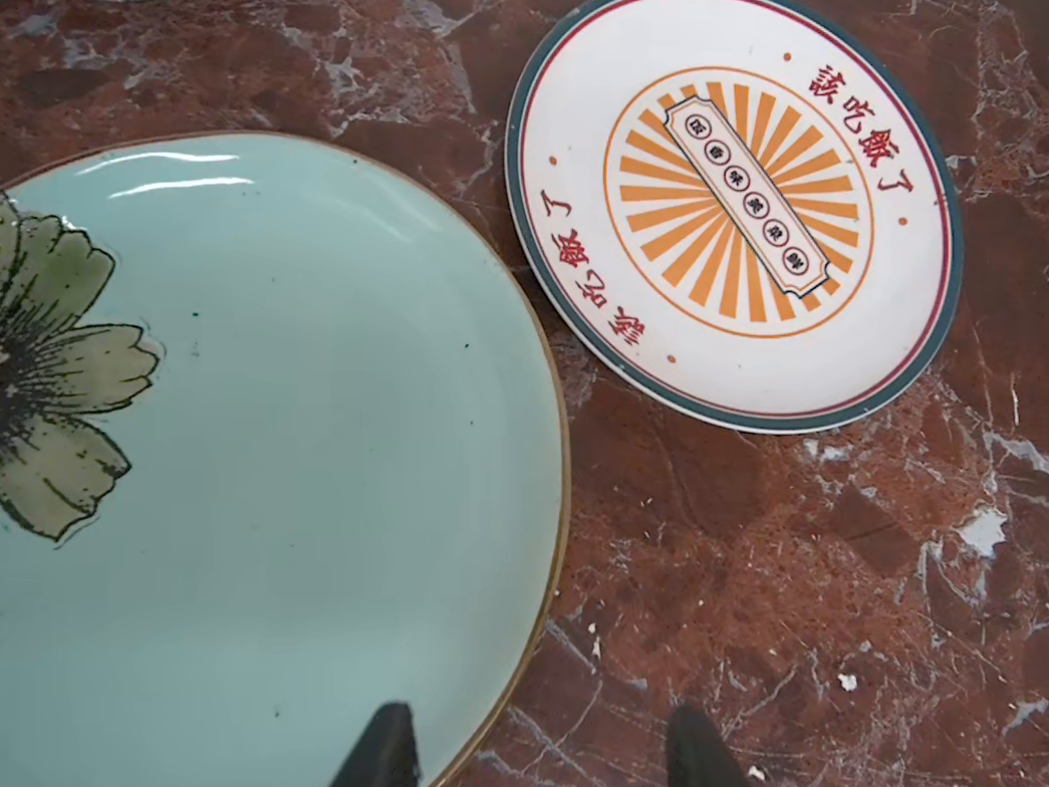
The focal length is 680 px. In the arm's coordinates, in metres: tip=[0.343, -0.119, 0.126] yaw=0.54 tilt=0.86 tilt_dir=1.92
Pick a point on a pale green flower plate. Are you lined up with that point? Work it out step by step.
Pale green flower plate: at (170, 487)
Spot straight below the gripper: (479, 697)
Error right in the picture ≈ -0.089 m
Error up in the picture ≈ 0.052 m
Picture right, in the arm's axes = (cos(yaw), sin(yaw)) = (cos(0.54), sin(0.54)) = (0.858, 0.514)
Picture up, in the arm's axes = (-sin(yaw), cos(yaw)) = (-0.514, 0.858)
Move = error right × picture right + error up × picture up = -0.089 × (0.858, 0.514) + 0.052 × (-0.514, 0.858) = (-0.103, -0.001) m
Target = tip + move = (0.343, -0.119) + (-0.103, -0.001) = (0.240, -0.120) m
Length of the move = √((-0.103)² + (-0.001)²) = 0.103 m
Lined up (within 0.02 m)? 0.103 ≥ 0.02, so no
